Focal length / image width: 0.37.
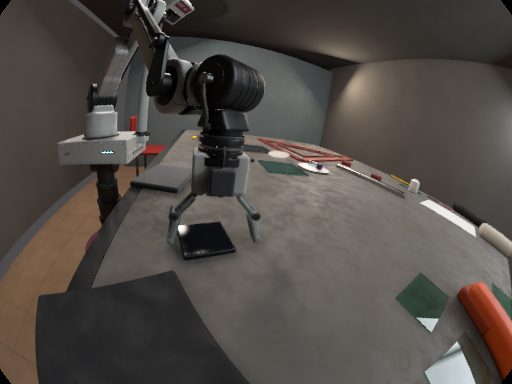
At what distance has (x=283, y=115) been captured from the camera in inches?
130.06

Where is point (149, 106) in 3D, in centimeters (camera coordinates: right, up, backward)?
(-178.1, 143.0, -256.2)

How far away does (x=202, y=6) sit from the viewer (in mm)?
1438

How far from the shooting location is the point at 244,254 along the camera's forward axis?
30.5cm

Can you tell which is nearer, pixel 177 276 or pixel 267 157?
pixel 177 276

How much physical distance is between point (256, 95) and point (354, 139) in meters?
3.189

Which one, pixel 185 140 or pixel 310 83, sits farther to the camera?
pixel 310 83

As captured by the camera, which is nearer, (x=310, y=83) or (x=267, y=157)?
(x=267, y=157)

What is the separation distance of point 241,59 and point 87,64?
2530mm

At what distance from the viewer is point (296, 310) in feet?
0.688

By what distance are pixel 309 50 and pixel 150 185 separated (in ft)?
11.328

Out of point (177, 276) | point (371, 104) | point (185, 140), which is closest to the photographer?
point (177, 276)

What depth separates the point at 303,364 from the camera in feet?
0.448

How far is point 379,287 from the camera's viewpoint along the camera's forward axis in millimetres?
249

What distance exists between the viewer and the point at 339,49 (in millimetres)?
2167

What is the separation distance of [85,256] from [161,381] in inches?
9.07

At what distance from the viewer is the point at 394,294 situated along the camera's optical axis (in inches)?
9.06

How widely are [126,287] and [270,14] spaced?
9.052 ft

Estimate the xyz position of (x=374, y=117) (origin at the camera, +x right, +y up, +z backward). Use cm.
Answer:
(184.7, 116.1, -236.0)

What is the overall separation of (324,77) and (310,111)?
2.738 ft

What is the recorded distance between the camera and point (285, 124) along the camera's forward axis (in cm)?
338.8

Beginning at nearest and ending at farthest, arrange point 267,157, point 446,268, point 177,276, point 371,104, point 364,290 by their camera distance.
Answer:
point 177,276 → point 364,290 → point 446,268 → point 267,157 → point 371,104

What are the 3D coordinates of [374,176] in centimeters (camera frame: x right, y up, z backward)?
(73.4, 9.6, -100.1)
